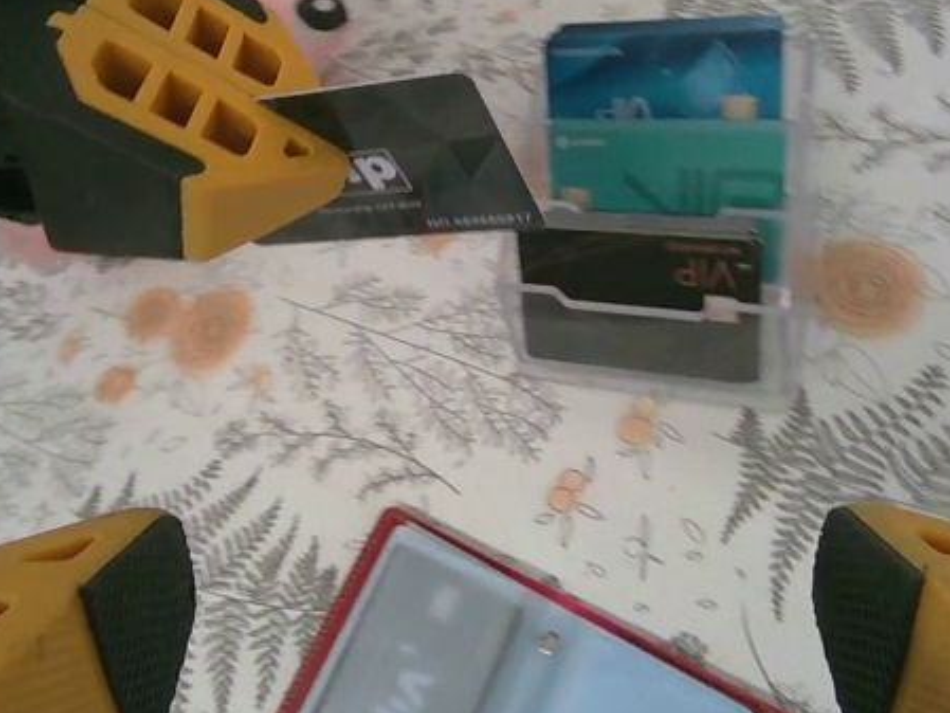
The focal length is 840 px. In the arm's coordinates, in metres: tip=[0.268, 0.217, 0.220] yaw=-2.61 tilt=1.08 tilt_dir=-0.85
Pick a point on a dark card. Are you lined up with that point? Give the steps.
Dark card: at (424, 174)
Going straight down, the gripper lands at: (730, 704)
Offset right in the picture ≈ -0.034 m
Offset up in the picture ≈ 0.096 m
Picture right, in the arm's axes = (cos(yaw), sin(yaw)) = (cos(-2.61), sin(-2.61)) = (-0.862, -0.507)
Picture up, in the arm's axes = (-sin(yaw), cos(yaw)) = (0.507, -0.862)
Move = offset right · picture right + offset up · picture up = -0.034 · (-0.862, -0.507) + 0.096 · (0.507, -0.862) = (0.078, -0.066) m
Target = tip + move = (0.268, 0.217) + (0.078, -0.066) = (0.346, 0.151) m
Distance to move = √(0.078² + (-0.066)²) = 0.102 m
Lined up (within 0.02 m)? 0.102 ≥ 0.02, so no
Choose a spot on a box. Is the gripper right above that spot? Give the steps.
Box: at (762, 343)
Going straight down, the gripper lands at: (730, 704)
Offset right in the picture ≈ 0.030 m
Offset up in the picture ≈ 0.106 m
Picture right, in the arm's axes = (cos(yaw), sin(yaw)) = (cos(-2.61), sin(-2.61)) = (-0.862, -0.507)
Picture up, in the arm's axes = (-sin(yaw), cos(yaw)) = (0.507, -0.862)
Move = offset right · picture right + offset up · picture up = 0.030 · (-0.862, -0.507) + 0.106 · (0.507, -0.862) = (0.028, -0.107) m
Target = tip + move = (0.268, 0.217) + (0.028, -0.107) = (0.296, 0.110) m
Distance to move = √(0.028² + (-0.107)²) = 0.111 m
Lined up (within 0.02 m)? 0.111 ≥ 0.02, so no
